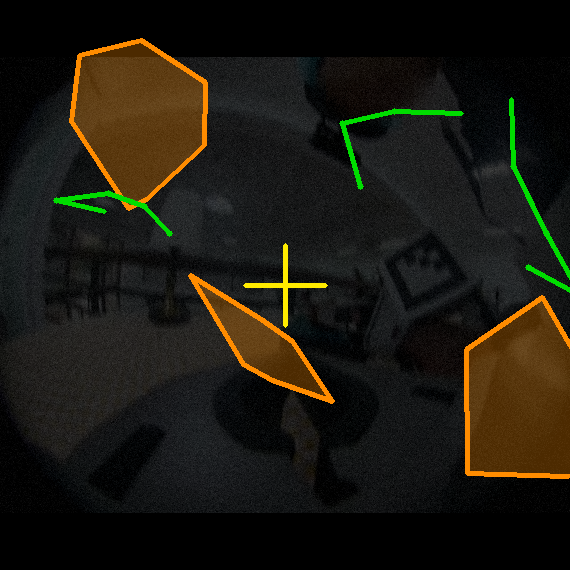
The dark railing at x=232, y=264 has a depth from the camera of 67 cm.
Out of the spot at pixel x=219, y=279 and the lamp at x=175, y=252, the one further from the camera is the spot at pixel x=219, y=279.
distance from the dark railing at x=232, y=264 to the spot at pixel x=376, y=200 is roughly 424 cm
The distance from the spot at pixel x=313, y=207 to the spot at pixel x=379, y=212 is 210 cm.
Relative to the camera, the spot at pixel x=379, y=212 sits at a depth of 334 cm.
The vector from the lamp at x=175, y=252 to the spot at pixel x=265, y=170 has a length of 357 cm.
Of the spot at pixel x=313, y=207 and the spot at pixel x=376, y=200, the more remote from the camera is the spot at pixel x=313, y=207.
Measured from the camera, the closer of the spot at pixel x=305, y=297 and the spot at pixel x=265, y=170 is the spot at pixel x=265, y=170.
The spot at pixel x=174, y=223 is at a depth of 26 cm.
